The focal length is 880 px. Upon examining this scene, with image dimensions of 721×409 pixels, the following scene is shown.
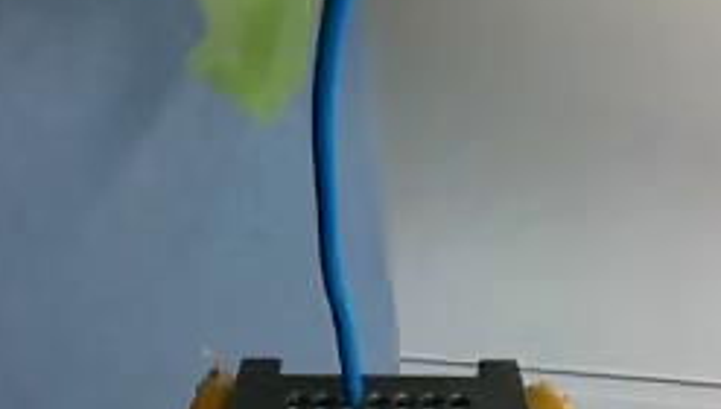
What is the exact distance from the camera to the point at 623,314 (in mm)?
818

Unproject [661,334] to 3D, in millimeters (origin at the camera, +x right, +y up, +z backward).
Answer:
(278, -120, -805)

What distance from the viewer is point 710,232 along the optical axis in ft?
2.735

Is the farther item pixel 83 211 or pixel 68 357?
pixel 68 357

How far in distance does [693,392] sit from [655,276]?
0.114m

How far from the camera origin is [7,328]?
76.7cm

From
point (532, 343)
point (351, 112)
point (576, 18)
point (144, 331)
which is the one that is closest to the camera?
point (351, 112)

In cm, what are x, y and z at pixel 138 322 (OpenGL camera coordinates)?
(-19.4, -10.3, -76.4)

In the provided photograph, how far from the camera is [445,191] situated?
83.4 cm

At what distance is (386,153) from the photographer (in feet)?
2.582

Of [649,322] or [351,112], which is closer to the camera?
[351,112]

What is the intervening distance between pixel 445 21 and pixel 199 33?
0.196m

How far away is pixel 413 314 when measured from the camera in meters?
0.849

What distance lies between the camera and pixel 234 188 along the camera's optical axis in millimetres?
700

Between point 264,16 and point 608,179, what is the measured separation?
42.0 cm

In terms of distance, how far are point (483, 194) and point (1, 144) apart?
0.418 meters

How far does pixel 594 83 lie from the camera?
2.410 ft

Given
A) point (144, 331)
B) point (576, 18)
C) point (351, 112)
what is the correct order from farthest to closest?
point (144, 331) > point (576, 18) > point (351, 112)

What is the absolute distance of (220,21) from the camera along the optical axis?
500 millimetres

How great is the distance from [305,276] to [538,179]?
0.765ft

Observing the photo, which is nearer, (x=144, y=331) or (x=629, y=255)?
(x=144, y=331)

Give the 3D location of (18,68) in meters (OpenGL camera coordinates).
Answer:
(-0.246, 0.097, -0.648)

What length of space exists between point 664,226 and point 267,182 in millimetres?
390
